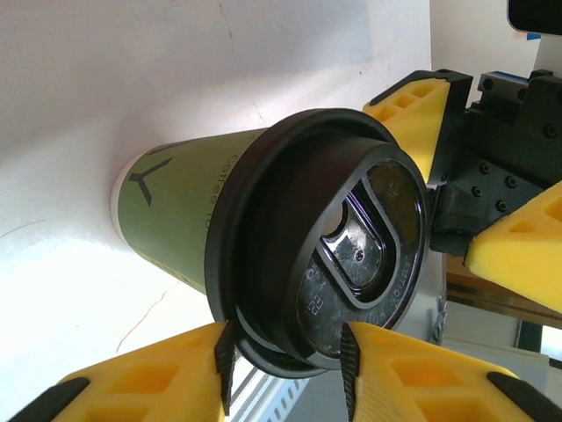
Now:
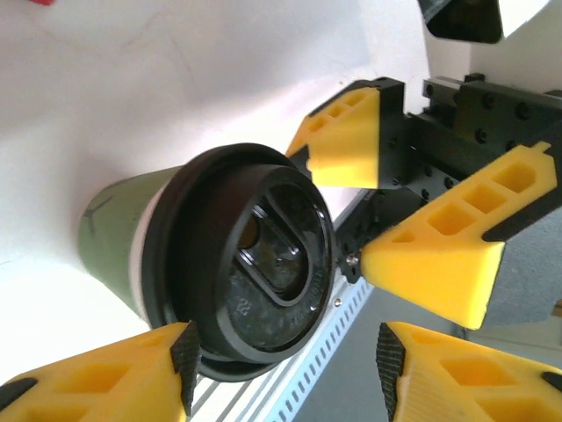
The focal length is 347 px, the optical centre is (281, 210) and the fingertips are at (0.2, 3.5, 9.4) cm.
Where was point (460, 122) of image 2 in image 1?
[525, 118]
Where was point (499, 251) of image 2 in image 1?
out of view
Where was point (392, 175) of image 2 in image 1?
[441, 171]
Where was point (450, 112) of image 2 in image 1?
[510, 107]
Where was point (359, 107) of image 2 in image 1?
[429, 99]
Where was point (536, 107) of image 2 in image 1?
out of view
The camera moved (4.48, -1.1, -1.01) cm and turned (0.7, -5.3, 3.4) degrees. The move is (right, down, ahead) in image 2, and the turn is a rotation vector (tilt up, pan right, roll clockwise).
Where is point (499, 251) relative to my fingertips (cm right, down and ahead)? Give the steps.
In image 1: out of view, so can't triangulate
Estimated depth ≈ 9.0 cm
Right of the camera = (x - centre x) × depth / focal length = (499 - 281) × 9.0 / 347 = 5.7 cm
Down from the camera = (y - centre y) × depth / focal length = (251 - 210) × 9.0 / 347 = 1.1 cm
From the fingertips = (right, down, depth) - fingertips = (5.7, 1.1, 9.0) - (0.2, 3.5, 9.4) = (5.5, -2.4, -0.4) cm
Between the fingers? no
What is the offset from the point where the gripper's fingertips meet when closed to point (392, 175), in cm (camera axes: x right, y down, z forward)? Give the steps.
In image 1: (441, 171)
Lens distortion: small
Corrected for the turn = (441, 171) rotated by (-0.7, 5.3, -3.4) degrees = (479, 163)
Parallax in x = 479 - 392 = 87 px
Pixels from centre = 479 - 281 = 198 px
Depth = (focal length × move right - pixels from centre × move ahead) / parallax = (347 × 4.48 - 198 × (-1.01)) / 87 = (1554.56 - (-199.98)) / 87 = 1754.54 / 87 = 20.2 cm
Right of the camera = (x - centre x) × depth / focal length = (392 - 281) × 20.2 / 347 = 6.5 cm
Down from the camera = (y - centre y) × depth / focal length = (175 - 210) × 20.2 / 347 = -2.0 cm
From the fingertips = (right, down, depth) - fingertips = (6.5, -2.0, 20.2) - (0.2, 3.5, 9.4) = (6.3, -5.5, 10.8) cm
Between the fingers? no
